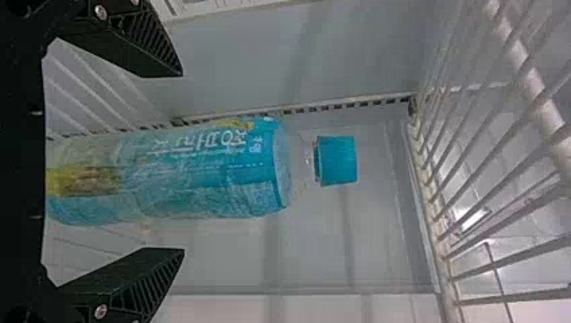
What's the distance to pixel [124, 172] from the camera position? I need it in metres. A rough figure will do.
0.17
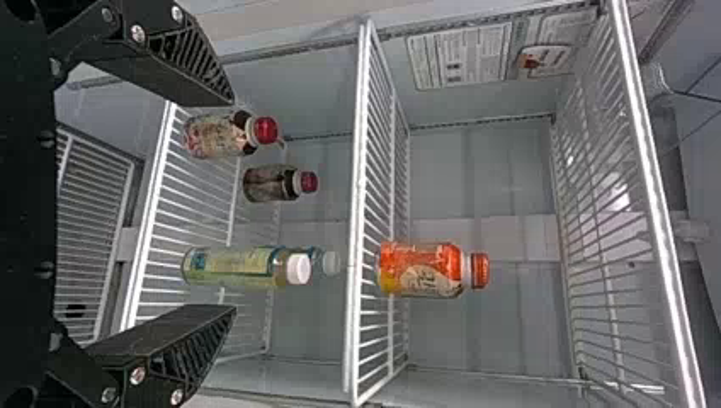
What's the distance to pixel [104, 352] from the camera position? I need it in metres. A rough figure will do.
0.12
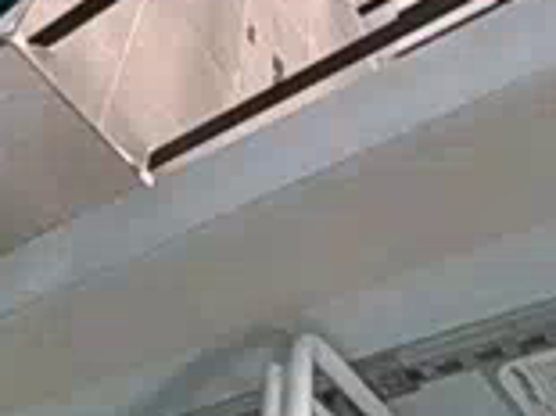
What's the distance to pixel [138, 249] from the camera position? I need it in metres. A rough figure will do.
0.26
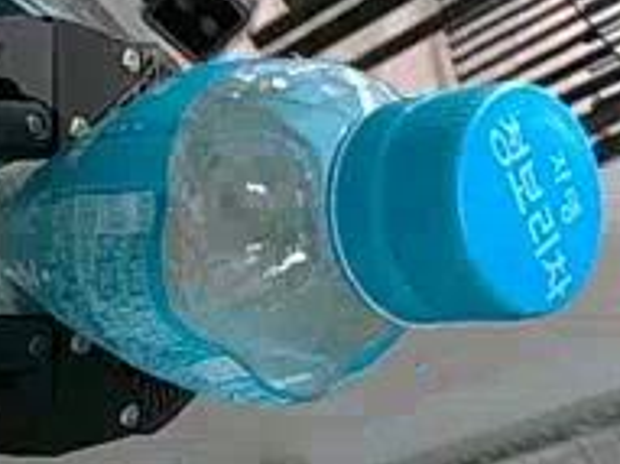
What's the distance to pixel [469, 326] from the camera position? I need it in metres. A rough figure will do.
0.27
